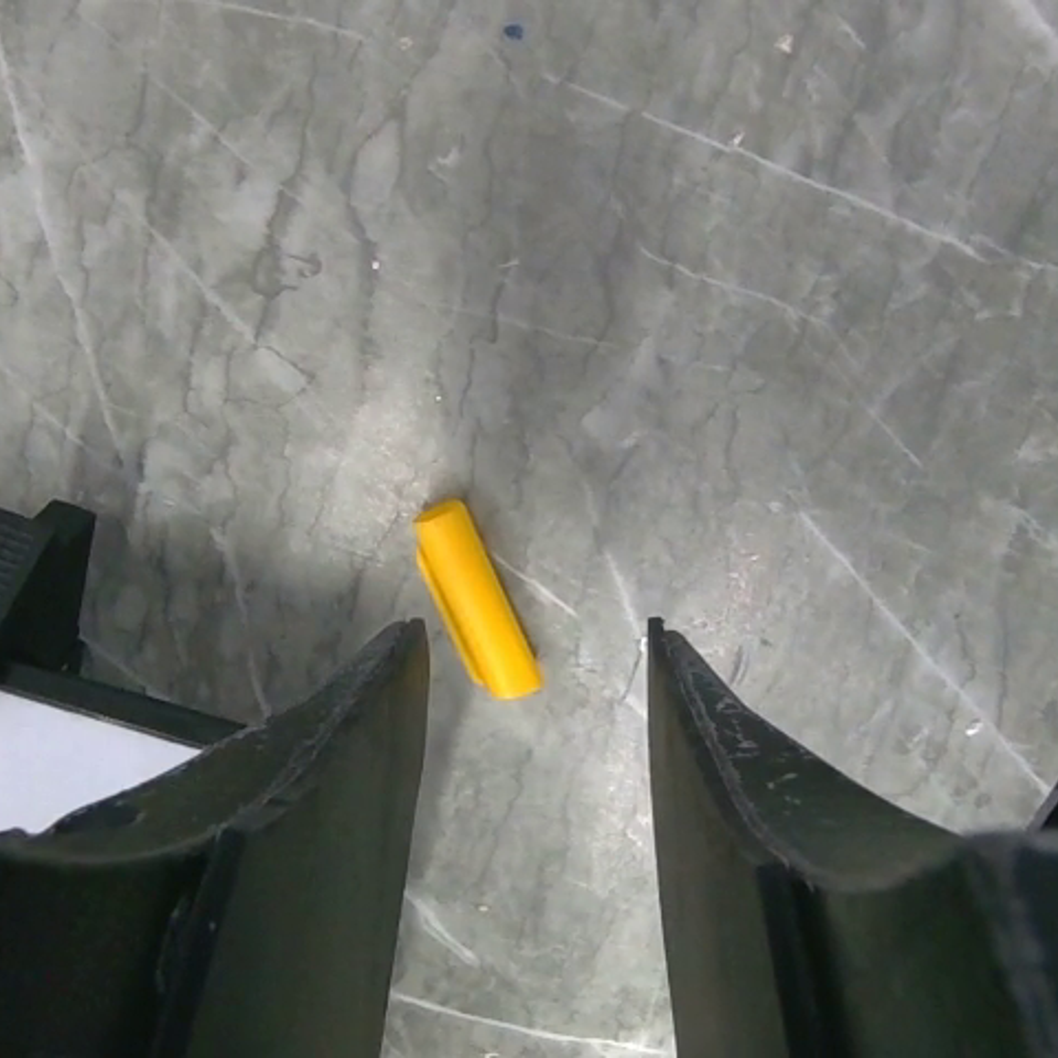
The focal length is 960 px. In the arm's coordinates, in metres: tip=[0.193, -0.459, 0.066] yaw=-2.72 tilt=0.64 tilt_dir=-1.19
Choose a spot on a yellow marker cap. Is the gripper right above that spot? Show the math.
Yellow marker cap: pixel (452, 556)
Spot straight below the gripper: (540, 558)
Gap right in the picture ≈ -0.017 m
Gap up in the picture ≈ 0.002 m
Picture right, in the arm's axes = (cos(yaw), sin(yaw)) = (cos(-2.72), sin(-2.72)) = (-0.912, -0.409)
Picture up, in the arm's axes = (-sin(yaw), cos(yaw)) = (0.409, -0.912)
Move = gap right * picture right + gap up * picture up = -0.017 * (-0.912, -0.409) + 0.002 * (0.409, -0.912) = (0.016, 0.005) m
Target = tip + move = (0.193, -0.459) + (0.016, 0.005) = (0.209, -0.454) m
Length of the move = sqrt(0.016^2 + 0.005^2) = 0.017 m
Lined up (within 0.02 m)? 0.017 < 0.02, so yes
